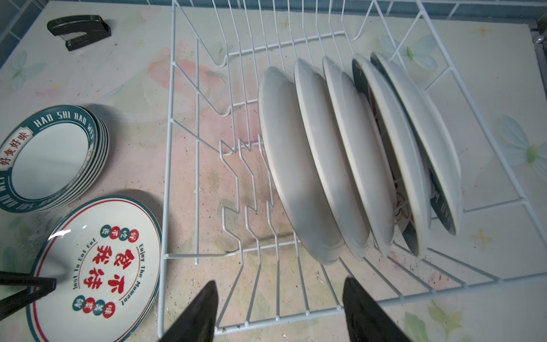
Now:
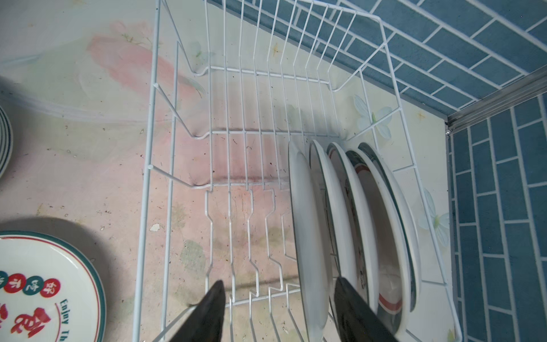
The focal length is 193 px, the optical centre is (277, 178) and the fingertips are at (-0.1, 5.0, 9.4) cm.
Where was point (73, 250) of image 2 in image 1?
[142, 206]
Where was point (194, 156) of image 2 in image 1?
[222, 130]
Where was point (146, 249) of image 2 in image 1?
[192, 207]
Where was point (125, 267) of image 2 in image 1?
[178, 221]
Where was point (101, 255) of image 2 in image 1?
[163, 213]
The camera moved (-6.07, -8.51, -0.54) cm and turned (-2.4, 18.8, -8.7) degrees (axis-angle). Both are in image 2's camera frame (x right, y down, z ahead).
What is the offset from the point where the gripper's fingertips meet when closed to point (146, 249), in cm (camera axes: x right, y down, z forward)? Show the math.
Same point in image 1: (192, 207)
Lens distortion: small
Without the rotation = (192, 207) rotated by (2.4, -18.8, 8.7) degrees = (97, 183)
Parallax in y = 183 − 249 = -66 px
Pixels from centre = 183 − 178 = 5 px
Depth = (focal length × move down − pixels from centre × move ahead) ÷ parallax = (193 × (-8.51) − 5 × (-0.54)) ÷ (-66) = (-1642.43 − (-2.7)) ÷ (-66) = -1639.73 ÷ (-66) = 24.8 cm
Right of the camera ≈ -17.0 cm
Down from the camera ≈ 8.5 cm
From the fingertips = (right, down, depth) − fingertips = (-17.0, 8.5, 24.8) − (-0.1, 5.0, 9.4) = (-16.9, 3.5, 15.4) cm
Between the fingers? no
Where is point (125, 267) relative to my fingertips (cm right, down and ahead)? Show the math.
Same point in image 1: (178, 221)
Lens distortion: small
Without the rotation = (178, 221) rotated by (2.4, -18.8, 8.7) degrees = (72, 198)
Parallax in y = 198 − 267 = -69 px
Pixels from centre = 198 − 178 = 20 px
Depth = (focal length × move down − pixels from centre × move ahead) ÷ parallax = (193 × (-8.51) − 20 × (-0.54)) ÷ (-69) = (-1642.43 − (-10.8)) ÷ (-69) = -1631.63 ÷ (-69) = 23.6 cm
Right of the camera ≈ -18.8 cm
Down from the camera ≈ 10.1 cm
From the fingertips = (right, down, depth) − fingertips = (-18.8, 10.1, 23.6) − (-0.1, 5.0, 9.4) = (-18.7, 5.1, 14.2) cm
Between the fingers? no
